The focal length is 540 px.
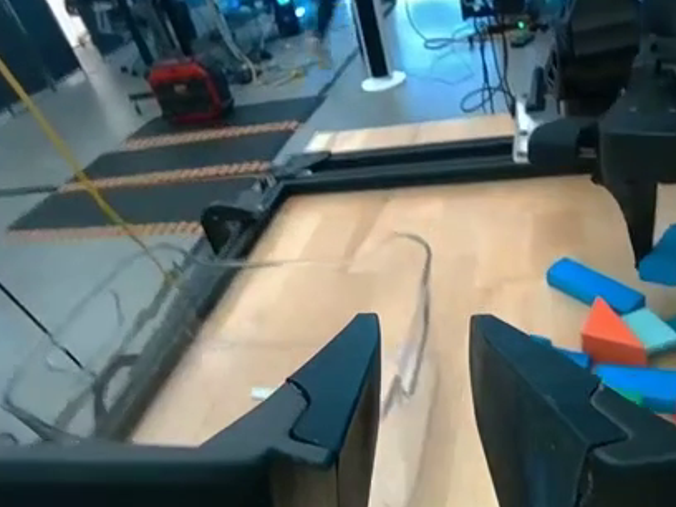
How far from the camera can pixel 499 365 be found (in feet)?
0.28

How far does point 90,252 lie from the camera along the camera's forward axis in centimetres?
268.2

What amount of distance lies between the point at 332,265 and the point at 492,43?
3.47 m

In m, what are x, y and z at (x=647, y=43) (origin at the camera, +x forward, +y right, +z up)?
(0.304, 0.183, 0.124)

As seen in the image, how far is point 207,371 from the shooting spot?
46.3cm

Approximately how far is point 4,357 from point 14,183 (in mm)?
2112

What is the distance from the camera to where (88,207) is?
3.16 meters

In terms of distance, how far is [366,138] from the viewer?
0.76 meters

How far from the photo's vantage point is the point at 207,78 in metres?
3.73

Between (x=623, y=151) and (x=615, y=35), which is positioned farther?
(x=615, y=35)

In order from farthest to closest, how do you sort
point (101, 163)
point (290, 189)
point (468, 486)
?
point (101, 163)
point (290, 189)
point (468, 486)

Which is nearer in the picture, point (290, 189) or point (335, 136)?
point (290, 189)

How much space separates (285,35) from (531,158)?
17.463ft

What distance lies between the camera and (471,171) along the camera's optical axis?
0.59 meters

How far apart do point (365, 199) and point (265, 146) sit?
2.65 metres

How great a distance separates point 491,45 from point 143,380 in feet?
11.86

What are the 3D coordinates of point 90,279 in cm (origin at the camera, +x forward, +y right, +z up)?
(248.2, -110.5, -11.5)

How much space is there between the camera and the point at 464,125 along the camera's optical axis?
710mm

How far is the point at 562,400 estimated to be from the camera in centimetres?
6.8

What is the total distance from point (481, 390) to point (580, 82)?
0.49 metres

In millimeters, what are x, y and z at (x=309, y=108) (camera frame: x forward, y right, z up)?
(3530, -182, 947)

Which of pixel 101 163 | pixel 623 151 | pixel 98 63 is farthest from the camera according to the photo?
pixel 98 63
